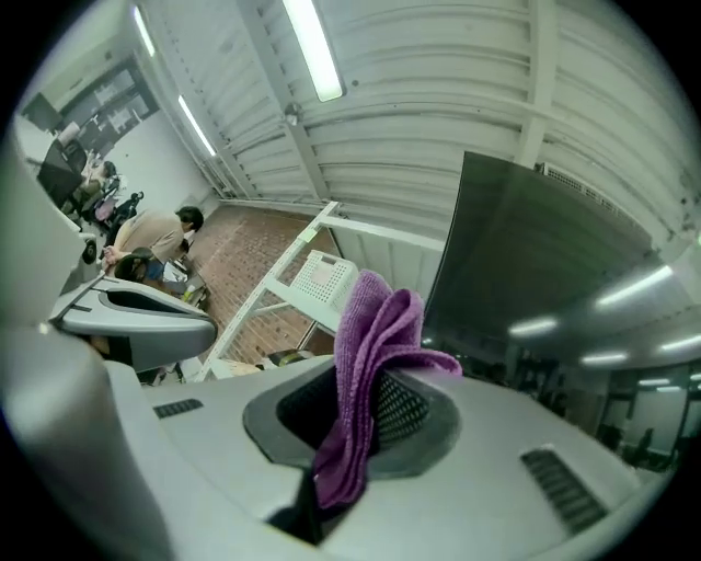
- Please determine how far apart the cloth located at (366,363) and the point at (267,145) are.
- 287.0 centimeters
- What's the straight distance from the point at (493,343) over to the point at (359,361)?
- 8.7 centimeters
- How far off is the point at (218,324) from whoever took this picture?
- 144.1 centimeters
